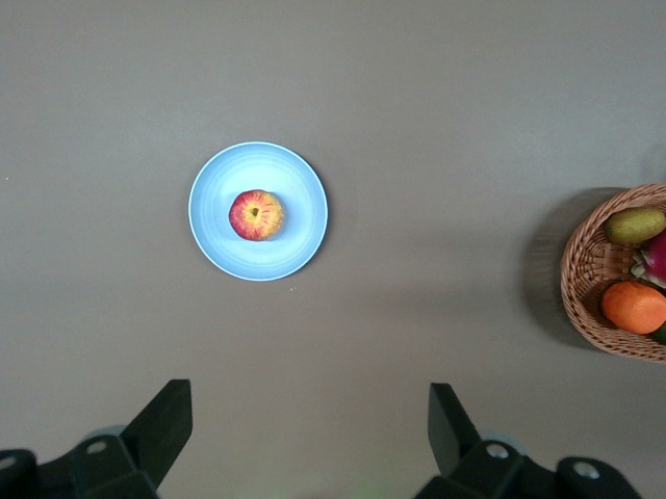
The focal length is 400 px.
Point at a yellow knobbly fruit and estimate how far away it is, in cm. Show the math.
Pixel: (632, 226)
Opposite edges: (635, 208), (635, 243)
Size in the image = 243 − 208 = 35 px
Actual size ≈ 4.7 cm
Depth = focal length × actual size / size in the image = 400 × 4.7 / 35 = 53.7 cm
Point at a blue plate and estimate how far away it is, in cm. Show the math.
Pixel: (248, 165)
Opposite edges: (258, 141), (258, 280)
Size in the image = 280 − 141 = 139 px
Actual size ≈ 19.8 cm
Depth = focal length × actual size / size in the image = 400 × 19.8 / 139 = 57.0 cm
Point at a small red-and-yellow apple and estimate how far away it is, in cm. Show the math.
Pixel: (255, 213)
Opposite edges: (229, 215), (283, 215)
Size in the image = 283 − 229 = 54 px
Actual size ≈ 7.2 cm
Depth = focal length × actual size / size in the image = 400 × 7.2 / 54 = 53.3 cm
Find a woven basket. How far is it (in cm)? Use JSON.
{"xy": [595, 262], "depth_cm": 58.9}
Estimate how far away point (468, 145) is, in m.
0.580
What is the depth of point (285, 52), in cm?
56.1
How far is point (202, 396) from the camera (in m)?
0.648
